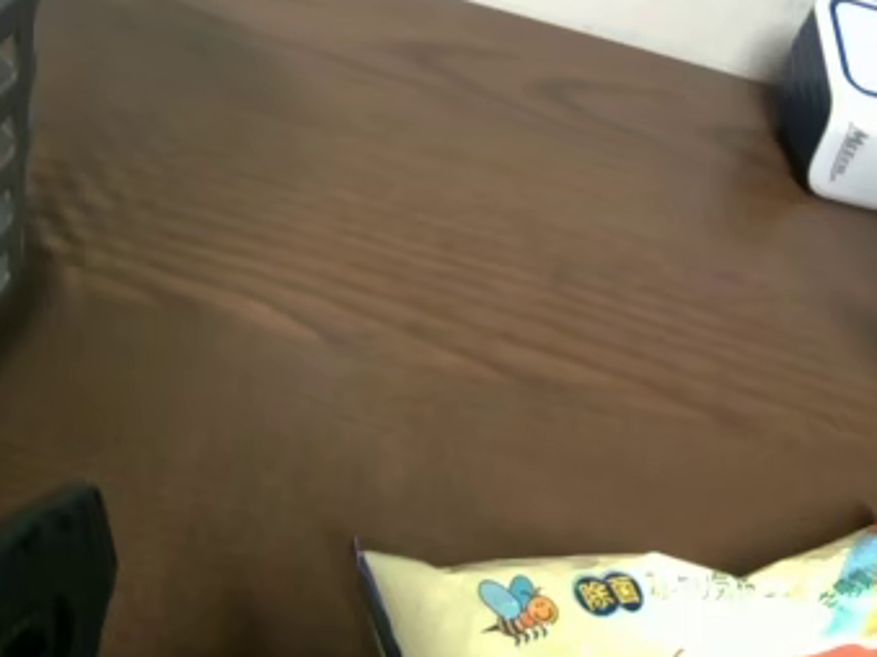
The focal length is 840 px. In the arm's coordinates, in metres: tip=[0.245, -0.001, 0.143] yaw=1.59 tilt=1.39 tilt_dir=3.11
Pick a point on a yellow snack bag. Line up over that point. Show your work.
Yellow snack bag: pixel (707, 624)
Going straight down, the gripper lands: below the picture
Gap right in the picture ≈ 0.084 m
Gap up in the picture ≈ 0.054 m
Picture right, in the arm's axes = (cos(yaw), sin(yaw)) = (cos(1.59), sin(1.59)) = (-0.019, 1.000)
Picture up, in the arm's axes = (-sin(yaw), cos(yaw)) = (-1.000, -0.019)
Move = gap right × picture right + gap up × picture up = 0.084 × (-0.019, 1.000) + 0.054 × (-1.000, -0.019) = (-0.056, 0.083) m
Goal = tip + move = (0.245, -0.001) + (-0.056, 0.083) = (0.189, 0.082) m
Length of the move = √((-0.056)² + 0.083²) = 0.100 m
Lined up to begin with (within 0.02 m)? 0.100 ≥ 0.02, so no
